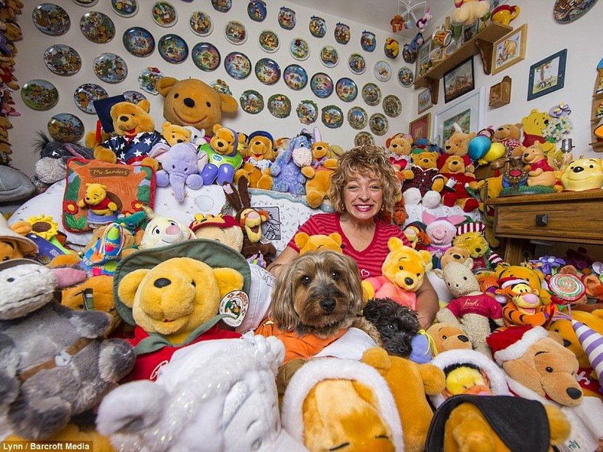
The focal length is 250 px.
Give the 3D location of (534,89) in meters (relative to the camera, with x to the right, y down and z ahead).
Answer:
(1.76, -1.03, 1.85)

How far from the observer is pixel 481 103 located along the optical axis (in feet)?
7.38

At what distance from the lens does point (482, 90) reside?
2.24 meters

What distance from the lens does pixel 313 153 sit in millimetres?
1911

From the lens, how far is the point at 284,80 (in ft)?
8.52

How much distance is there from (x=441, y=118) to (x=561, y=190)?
5.23 ft

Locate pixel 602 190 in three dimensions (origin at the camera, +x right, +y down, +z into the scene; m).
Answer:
(1.38, -0.16, 1.11)

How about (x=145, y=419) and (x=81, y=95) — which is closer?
(x=145, y=419)

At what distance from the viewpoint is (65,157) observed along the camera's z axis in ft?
5.36

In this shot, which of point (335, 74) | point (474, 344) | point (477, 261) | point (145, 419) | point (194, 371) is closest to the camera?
point (145, 419)

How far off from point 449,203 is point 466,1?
1.54 metres

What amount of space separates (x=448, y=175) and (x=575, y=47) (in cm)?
107

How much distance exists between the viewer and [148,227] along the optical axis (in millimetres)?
1190

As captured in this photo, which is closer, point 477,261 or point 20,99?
point 477,261

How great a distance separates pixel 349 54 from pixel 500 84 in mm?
1529

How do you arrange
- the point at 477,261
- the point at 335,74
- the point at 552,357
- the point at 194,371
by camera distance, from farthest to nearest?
the point at 335,74
the point at 477,261
the point at 552,357
the point at 194,371

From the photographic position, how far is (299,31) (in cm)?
261

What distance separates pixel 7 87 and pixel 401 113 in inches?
138

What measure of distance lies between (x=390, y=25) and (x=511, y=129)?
1.85 meters

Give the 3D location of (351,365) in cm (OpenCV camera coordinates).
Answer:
(11, 29, 53)

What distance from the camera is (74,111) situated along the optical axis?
80.3 inches

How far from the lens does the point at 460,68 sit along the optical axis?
2.45 meters
